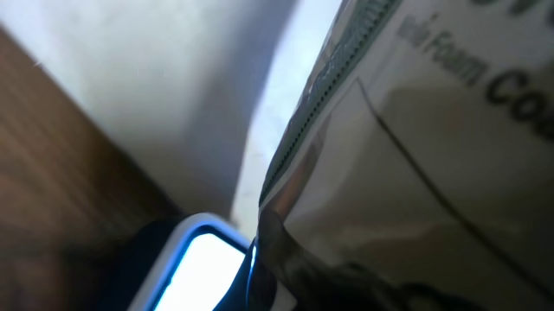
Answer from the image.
### From the camera, how far is the surface at [28, 196], in millimetres? No need to be exact. Digits only.
185

### Straight-line distance, the surface at [28, 196] to the surface at [99, 155], in millimetres? No need to be exact. Digits only.
58

### How far does the camera sit from the surface at [137, 216], in millimetres? No need to be exact. Digits only.
244

